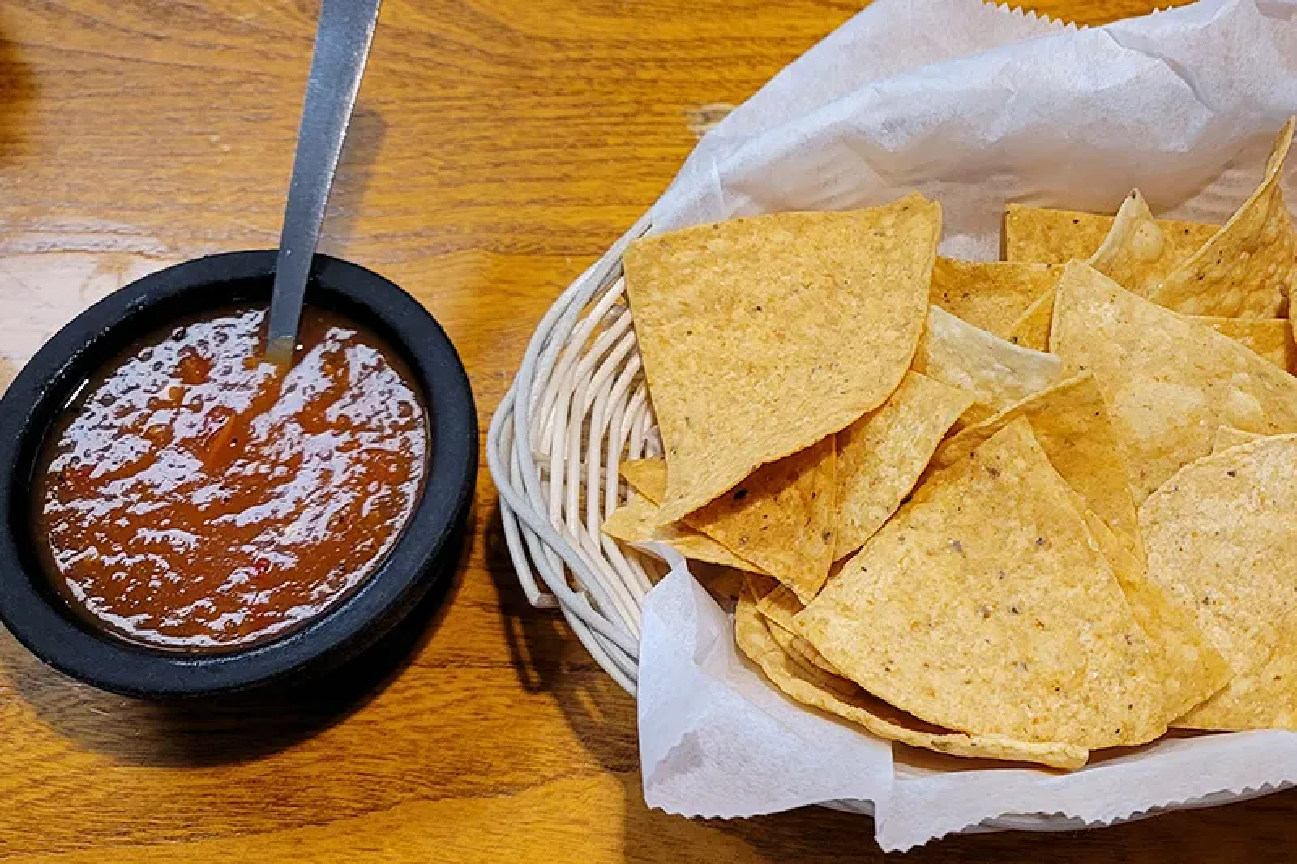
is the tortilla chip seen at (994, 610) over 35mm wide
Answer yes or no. Yes.
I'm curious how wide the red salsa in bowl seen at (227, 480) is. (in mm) 103mm.
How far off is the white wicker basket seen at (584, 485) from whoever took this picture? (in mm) 489mm.
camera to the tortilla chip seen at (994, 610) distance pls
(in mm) 447mm.
